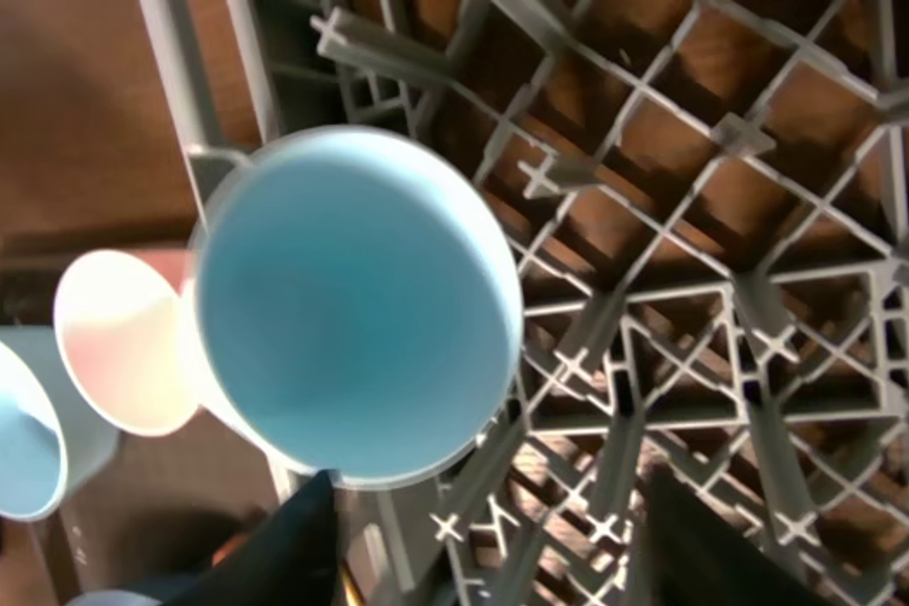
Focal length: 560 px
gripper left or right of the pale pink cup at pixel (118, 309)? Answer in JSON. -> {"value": "right"}
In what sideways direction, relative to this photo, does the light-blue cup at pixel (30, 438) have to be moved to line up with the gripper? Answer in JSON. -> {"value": "right"}
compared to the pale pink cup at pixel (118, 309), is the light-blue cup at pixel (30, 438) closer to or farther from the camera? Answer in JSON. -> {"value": "farther"}
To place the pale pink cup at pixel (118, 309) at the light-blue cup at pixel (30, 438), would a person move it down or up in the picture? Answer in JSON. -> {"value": "down"}
